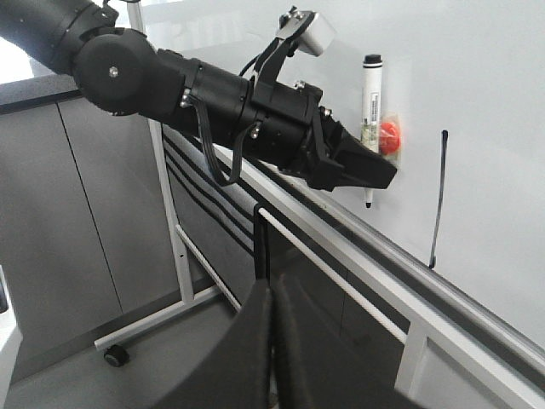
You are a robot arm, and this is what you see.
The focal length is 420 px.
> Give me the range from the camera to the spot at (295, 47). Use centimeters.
Close to 30.8 cm.
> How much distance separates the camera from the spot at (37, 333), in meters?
Roughly 1.111 m from the viewpoint.
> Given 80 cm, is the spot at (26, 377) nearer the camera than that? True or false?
False.
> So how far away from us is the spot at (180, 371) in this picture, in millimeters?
Depth: 1216 mm.
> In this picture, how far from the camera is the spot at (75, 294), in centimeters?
Roughly 111.1 cm.
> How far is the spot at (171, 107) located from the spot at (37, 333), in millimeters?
Looks like 1074 mm.
